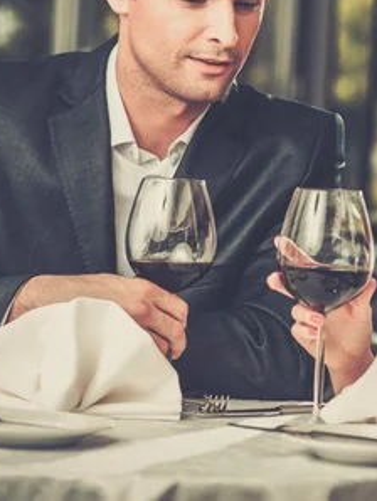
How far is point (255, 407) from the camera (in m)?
2.422
